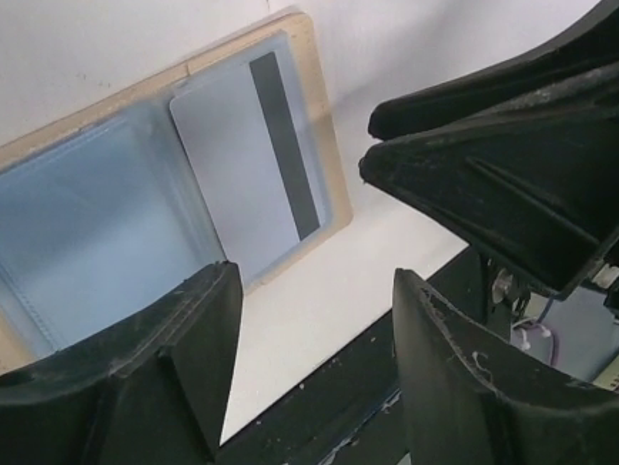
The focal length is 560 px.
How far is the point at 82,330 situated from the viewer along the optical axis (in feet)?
0.651

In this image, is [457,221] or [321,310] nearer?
[457,221]

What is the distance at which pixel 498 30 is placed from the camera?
33.2 cm

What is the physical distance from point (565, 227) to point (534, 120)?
0.129 ft

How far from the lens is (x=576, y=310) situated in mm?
595

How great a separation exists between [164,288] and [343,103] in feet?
0.379

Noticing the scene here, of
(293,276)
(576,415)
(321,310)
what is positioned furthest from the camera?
(321,310)

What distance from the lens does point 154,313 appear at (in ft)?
0.349

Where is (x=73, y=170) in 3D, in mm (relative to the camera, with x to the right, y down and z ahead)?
(-75, -20, 180)

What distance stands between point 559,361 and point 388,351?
0.342 meters

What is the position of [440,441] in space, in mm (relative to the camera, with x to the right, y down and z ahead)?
(19, 30, 81)

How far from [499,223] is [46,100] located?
0.150 m

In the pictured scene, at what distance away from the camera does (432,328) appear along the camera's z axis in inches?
3.83

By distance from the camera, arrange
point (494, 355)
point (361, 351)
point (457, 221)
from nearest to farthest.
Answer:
point (494, 355)
point (457, 221)
point (361, 351)

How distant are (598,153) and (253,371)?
18.0cm

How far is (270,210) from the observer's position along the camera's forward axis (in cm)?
24.4

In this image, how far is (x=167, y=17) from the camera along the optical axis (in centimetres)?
18.8

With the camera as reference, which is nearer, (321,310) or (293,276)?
(293,276)

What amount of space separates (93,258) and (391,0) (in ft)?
0.582

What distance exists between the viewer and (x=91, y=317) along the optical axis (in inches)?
7.85

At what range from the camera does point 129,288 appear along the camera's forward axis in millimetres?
207

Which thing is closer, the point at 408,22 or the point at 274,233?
the point at 274,233

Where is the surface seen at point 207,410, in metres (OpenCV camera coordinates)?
(-0.021, 0.036, 0.116)
